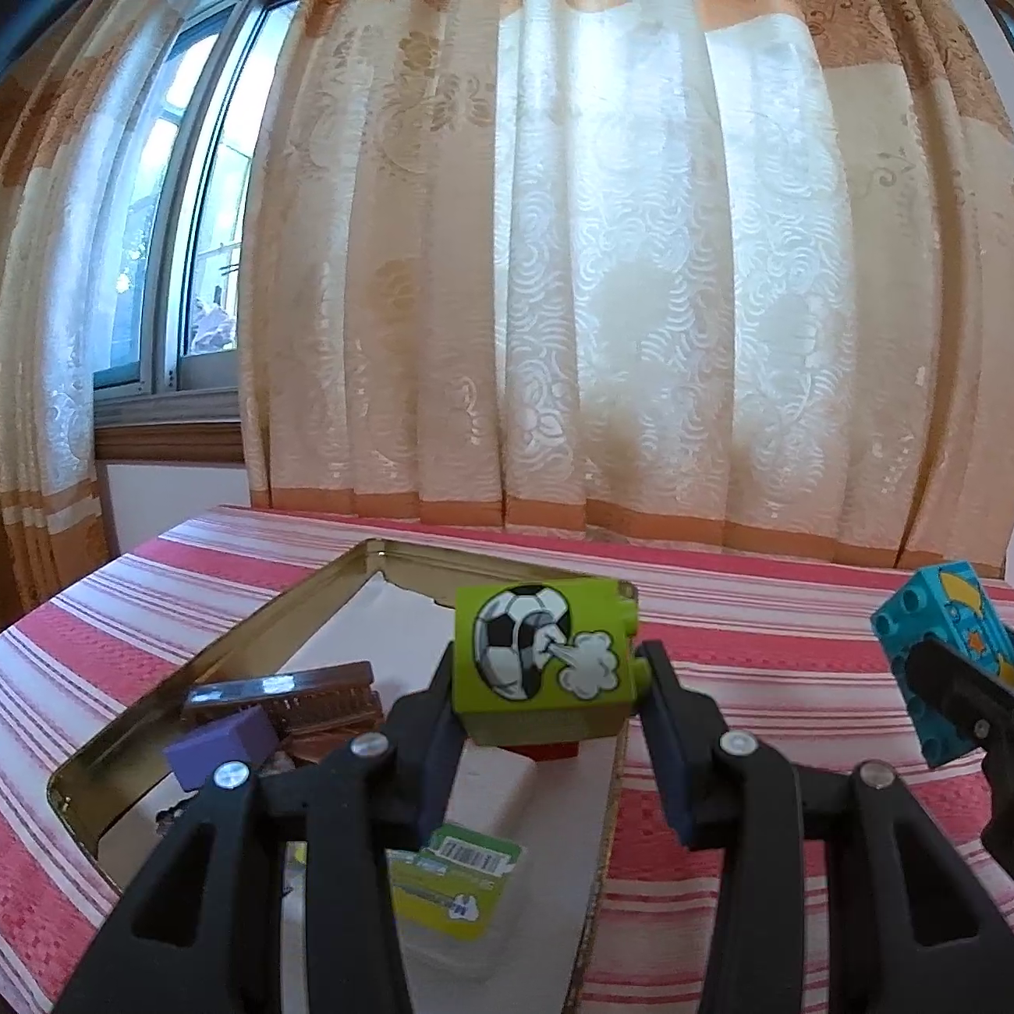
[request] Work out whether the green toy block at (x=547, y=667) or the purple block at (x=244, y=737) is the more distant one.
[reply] purple block
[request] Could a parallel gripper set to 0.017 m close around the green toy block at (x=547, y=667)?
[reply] no
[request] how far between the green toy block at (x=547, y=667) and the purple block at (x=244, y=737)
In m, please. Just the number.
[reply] 0.133
